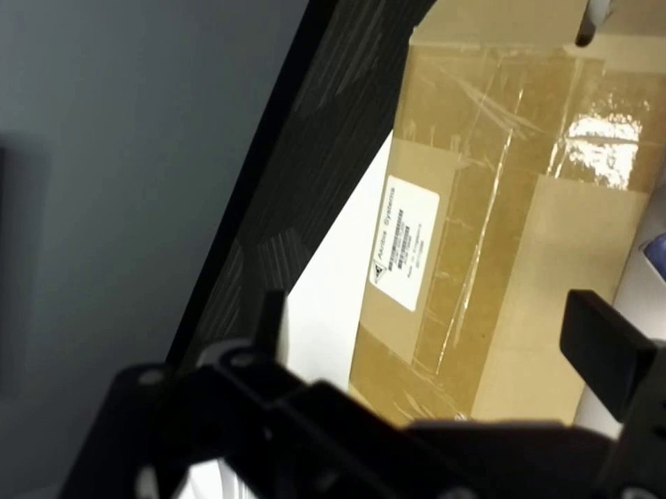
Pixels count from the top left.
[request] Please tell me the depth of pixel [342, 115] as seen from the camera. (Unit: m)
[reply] That's 1.483 m.
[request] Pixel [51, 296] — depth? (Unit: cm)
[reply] 175.0 cm, roughly.
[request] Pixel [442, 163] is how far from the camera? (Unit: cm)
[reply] Around 27.7 cm.
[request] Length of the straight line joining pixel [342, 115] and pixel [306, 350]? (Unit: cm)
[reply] 110.6 cm
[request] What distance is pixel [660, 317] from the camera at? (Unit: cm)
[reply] It's about 23.2 cm away.
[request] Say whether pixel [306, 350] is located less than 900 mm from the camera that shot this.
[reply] Yes
